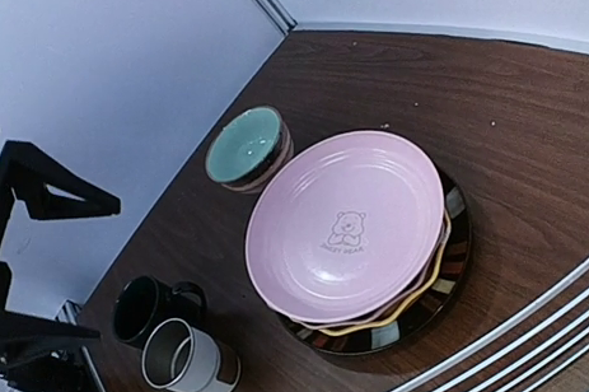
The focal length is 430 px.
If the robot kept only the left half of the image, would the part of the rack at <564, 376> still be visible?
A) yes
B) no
B

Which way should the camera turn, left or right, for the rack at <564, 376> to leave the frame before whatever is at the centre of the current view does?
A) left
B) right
A

